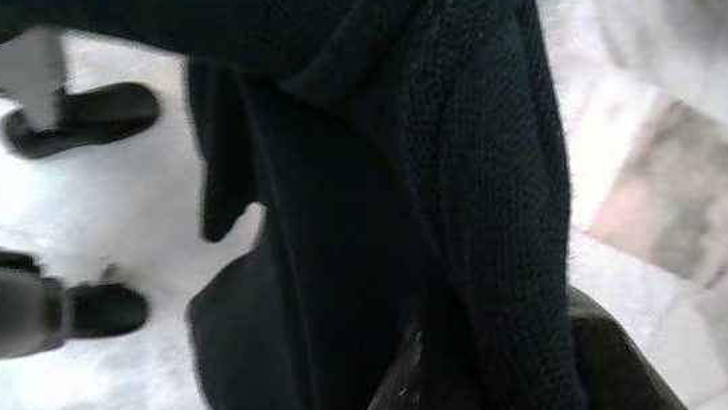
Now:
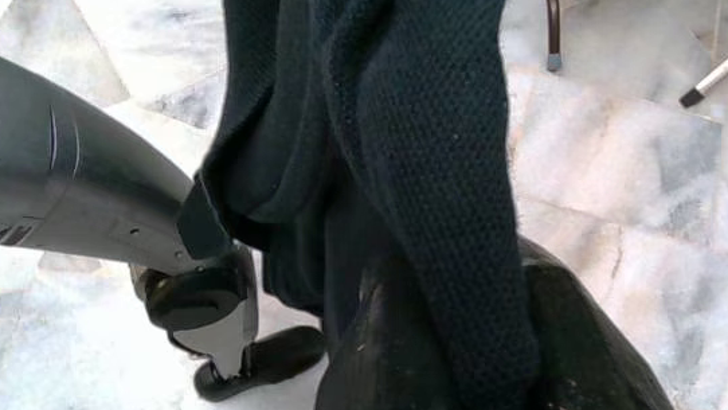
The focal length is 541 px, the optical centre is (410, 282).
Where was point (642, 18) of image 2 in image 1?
out of view
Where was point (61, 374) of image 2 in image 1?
out of view
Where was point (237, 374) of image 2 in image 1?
[53, 128]
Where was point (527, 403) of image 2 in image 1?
on the gripper
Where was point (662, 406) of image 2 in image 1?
on the gripper
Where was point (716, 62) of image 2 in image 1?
out of view
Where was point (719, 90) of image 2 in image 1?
out of view
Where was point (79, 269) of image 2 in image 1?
out of view
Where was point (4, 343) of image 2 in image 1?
out of view
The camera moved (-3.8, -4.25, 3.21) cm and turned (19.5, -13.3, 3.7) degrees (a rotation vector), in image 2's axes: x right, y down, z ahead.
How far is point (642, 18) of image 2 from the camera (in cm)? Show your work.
Same point in image 1: out of view, so can't triangulate
Estimated depth ≈ 99.7 cm
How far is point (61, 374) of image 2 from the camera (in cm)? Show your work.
Same point in image 1: out of view, so can't triangulate
Estimated depth ≈ 75.3 cm
